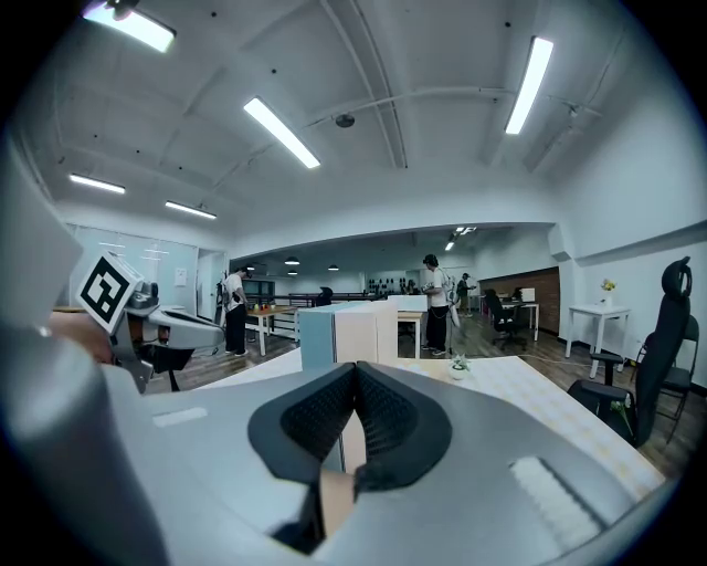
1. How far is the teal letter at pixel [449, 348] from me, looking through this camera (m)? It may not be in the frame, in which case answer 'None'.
None
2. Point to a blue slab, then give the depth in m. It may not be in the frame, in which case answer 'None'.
[315, 338], 0.24m
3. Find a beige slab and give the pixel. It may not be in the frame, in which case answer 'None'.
[365, 332]
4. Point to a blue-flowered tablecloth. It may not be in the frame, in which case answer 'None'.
None
